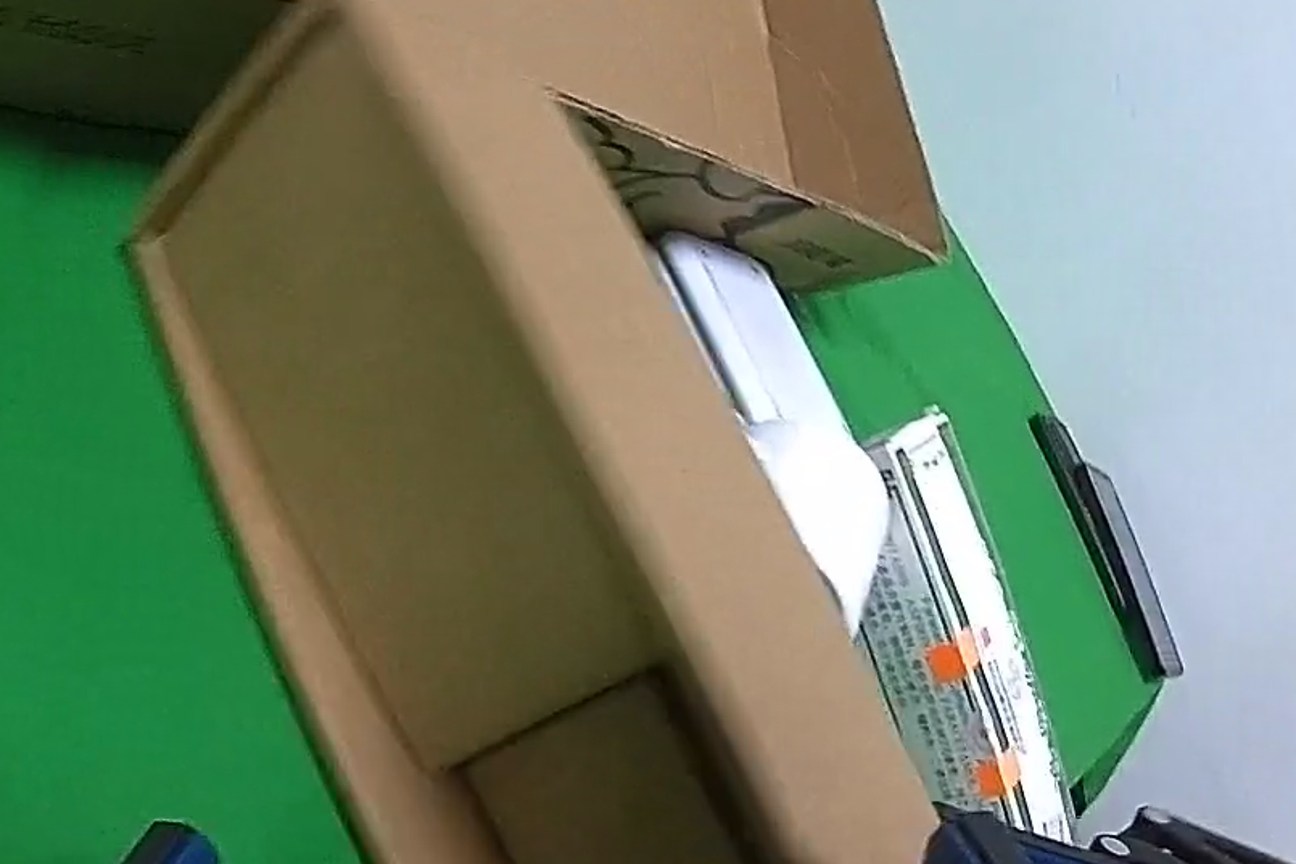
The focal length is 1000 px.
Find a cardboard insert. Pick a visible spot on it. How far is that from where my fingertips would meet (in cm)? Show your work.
Where the fingertips would meet: at (563, 802), depth: about 13.1 cm
Cardboard insert: at (590, 703), depth: about 16.9 cm
Ahead = object depth - fingertip depth = 16.9 - 13.1 = 3.8 cm
Right of the fingertips: about 0.5 cm
Down from the fingertips: about -0.7 cm
Total distance = sqrt(ahead^2 + right^2 + down^2) = sqrt(3.8^2 + 0.5^2 + (-0.7)^2) = 3.9 cm
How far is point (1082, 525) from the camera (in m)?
0.646
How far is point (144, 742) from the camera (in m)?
0.168
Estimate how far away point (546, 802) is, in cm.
18.3
